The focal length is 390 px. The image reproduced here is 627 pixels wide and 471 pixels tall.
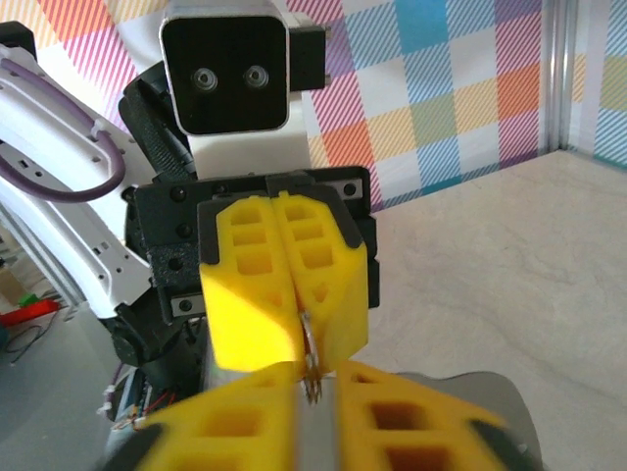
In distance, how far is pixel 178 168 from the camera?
0.697ft

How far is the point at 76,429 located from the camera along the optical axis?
487 mm

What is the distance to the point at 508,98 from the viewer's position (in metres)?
0.746

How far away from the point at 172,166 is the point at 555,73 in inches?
31.07

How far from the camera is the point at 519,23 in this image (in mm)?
683

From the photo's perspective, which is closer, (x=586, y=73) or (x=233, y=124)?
(x=233, y=124)

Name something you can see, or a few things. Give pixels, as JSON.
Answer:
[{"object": "keyring", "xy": [311, 363]}]

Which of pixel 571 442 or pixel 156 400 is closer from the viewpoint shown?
pixel 571 442

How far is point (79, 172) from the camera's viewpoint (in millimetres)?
298

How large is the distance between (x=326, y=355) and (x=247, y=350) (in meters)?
0.023

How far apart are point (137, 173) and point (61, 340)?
53.2cm

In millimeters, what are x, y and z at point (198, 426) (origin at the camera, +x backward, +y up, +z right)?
(-66, -33, -19)

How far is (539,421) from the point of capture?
13.54 inches

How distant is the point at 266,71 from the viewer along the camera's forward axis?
135 mm

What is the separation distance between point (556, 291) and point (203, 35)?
1.614 feet

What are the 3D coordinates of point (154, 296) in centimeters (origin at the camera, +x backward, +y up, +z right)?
(-43.7, -6.8, -17.6)

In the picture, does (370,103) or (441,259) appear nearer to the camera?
(441,259)

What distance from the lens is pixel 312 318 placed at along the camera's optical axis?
9.5 cm
